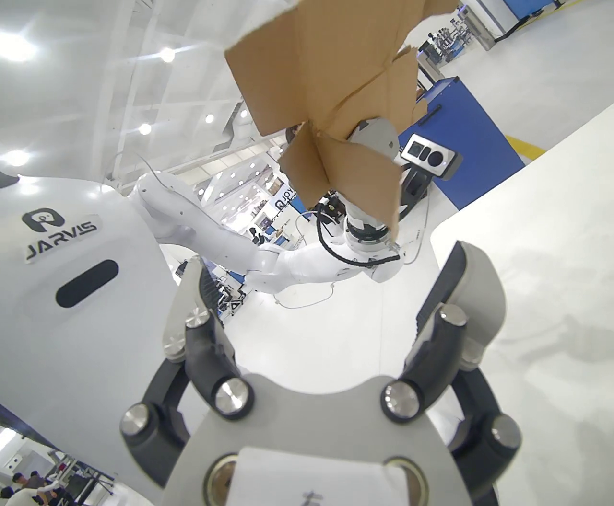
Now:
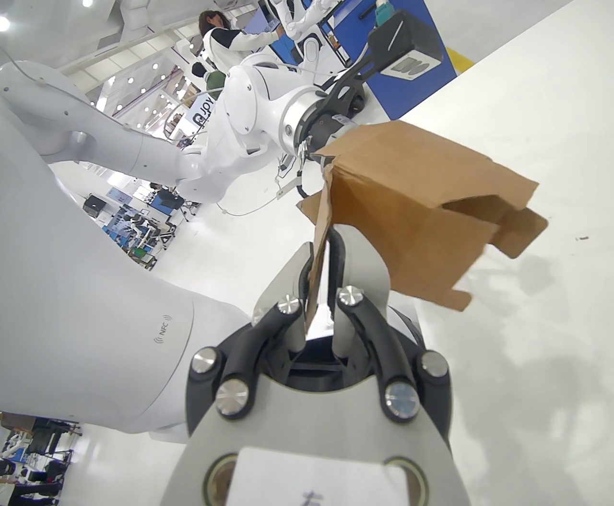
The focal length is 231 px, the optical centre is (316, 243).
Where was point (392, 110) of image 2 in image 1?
[458, 200]
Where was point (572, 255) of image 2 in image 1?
out of view
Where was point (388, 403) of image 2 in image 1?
on the gripper
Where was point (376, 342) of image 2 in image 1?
on the gripper
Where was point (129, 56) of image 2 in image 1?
[235, 158]
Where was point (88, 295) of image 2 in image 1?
[164, 355]
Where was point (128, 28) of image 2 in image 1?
[236, 138]
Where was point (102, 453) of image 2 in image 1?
out of view
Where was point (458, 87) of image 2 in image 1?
[523, 182]
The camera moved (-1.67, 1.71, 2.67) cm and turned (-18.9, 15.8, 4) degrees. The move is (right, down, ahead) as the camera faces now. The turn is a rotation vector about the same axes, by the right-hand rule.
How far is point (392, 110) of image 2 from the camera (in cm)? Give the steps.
Same point in image 1: (458, 200)
Lens distortion: small
Without the rotation = (458, 200) rotated by (18.9, -15.8, -4) degrees = (387, 115)
Disparity in x = 387 - 392 = -5 px, too small to triangulate
Estimated depth ≈ 140.0 cm
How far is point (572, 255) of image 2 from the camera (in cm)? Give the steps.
Same point in image 1: out of view, so can't triangulate
Estimated depth ≈ 24.9 cm
